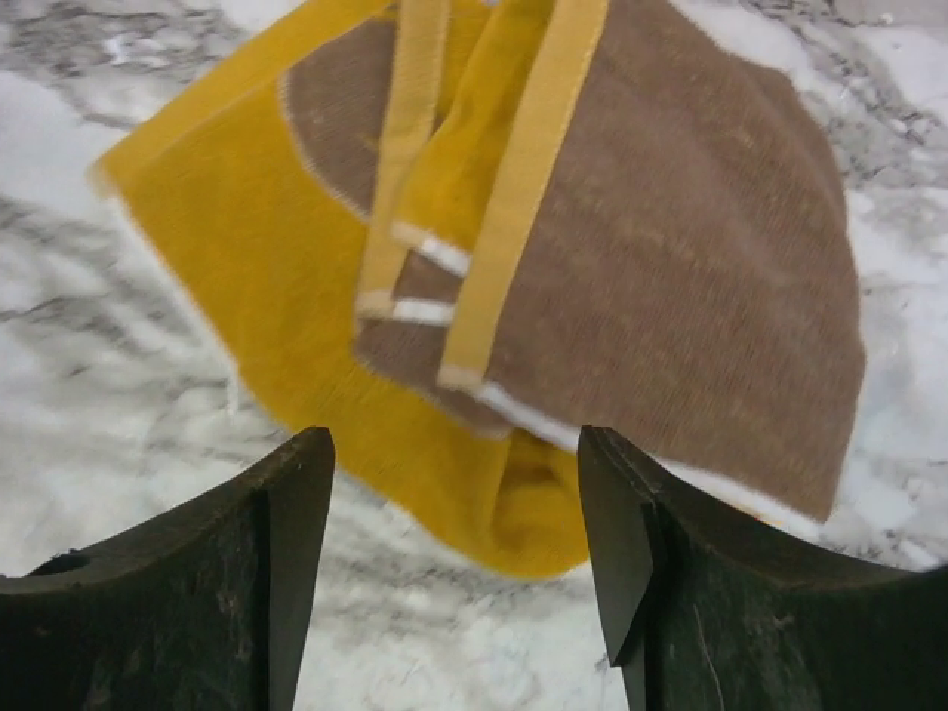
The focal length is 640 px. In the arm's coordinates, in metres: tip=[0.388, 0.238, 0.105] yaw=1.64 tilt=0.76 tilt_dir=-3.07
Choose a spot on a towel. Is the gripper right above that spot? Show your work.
Towel: at (239, 181)
Where the gripper would land: (463, 397)
Gap right in the picture ≈ -0.076 m
Gap up in the picture ≈ 0.070 m
Picture right, in the arm's axes = (cos(yaw), sin(yaw)) = (cos(1.64), sin(1.64)) = (-0.069, 0.998)
Picture up, in the arm's axes = (-sin(yaw), cos(yaw)) = (-0.998, -0.069)
Move = gap right · picture right + gap up · picture up = -0.076 · (-0.069, 0.998) + 0.070 · (-0.998, -0.069) = (-0.065, -0.081) m
Goal = tip + move = (0.388, 0.238) + (-0.065, -0.081) = (0.323, 0.157) m
Length of the move = √((-0.065)² + (-0.081)²) = 0.104 m
Lined up (within 0.02 m)? 0.104 ≥ 0.02, so no
